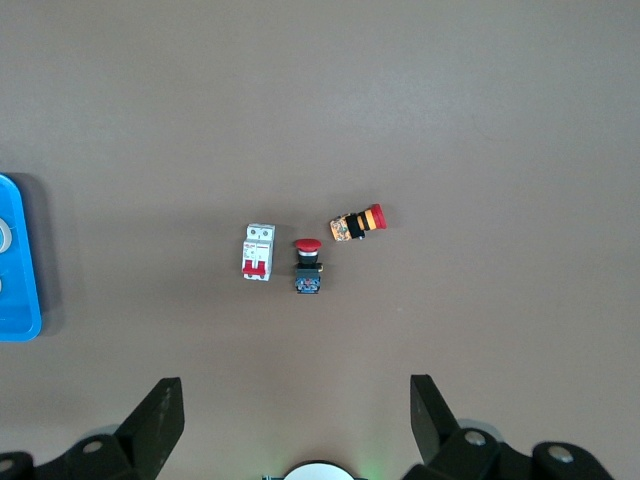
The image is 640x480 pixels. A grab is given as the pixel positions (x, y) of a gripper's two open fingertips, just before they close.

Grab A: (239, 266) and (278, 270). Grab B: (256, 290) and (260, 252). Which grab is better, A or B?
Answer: A

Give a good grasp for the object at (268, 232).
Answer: [[239, 249], [279, 252]]

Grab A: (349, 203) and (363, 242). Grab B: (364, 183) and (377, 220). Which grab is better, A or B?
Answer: A

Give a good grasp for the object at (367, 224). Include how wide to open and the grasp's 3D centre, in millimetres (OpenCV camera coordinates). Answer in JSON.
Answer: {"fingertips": [[350, 204], [363, 240]], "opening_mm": 57, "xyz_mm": [51, -27, 569]}

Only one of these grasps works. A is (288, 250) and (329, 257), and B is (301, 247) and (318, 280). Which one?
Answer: A

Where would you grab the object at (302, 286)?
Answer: [[291, 263], [329, 264]]

